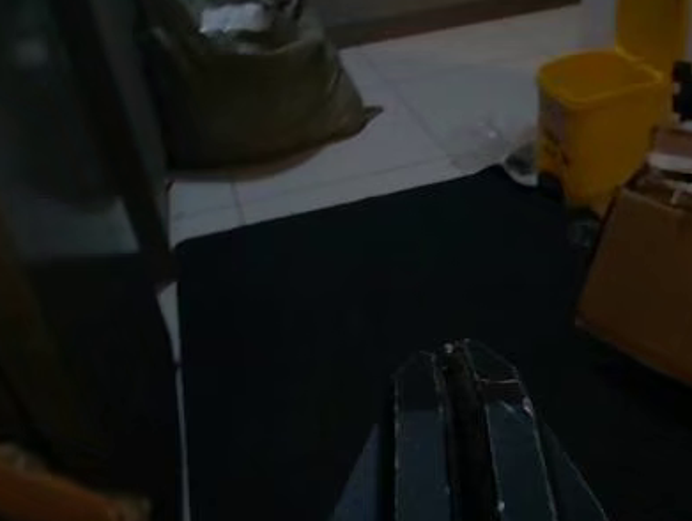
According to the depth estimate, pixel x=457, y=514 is seventy-two millimetres from the camera.
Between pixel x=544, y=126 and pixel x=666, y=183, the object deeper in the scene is pixel x=544, y=126.
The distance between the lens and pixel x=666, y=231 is nine hundred ninety millimetres.
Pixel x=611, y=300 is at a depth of one thousand fifty-nine millimetres.
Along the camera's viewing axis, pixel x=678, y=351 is nine hundred eighty-nine millimetres out.
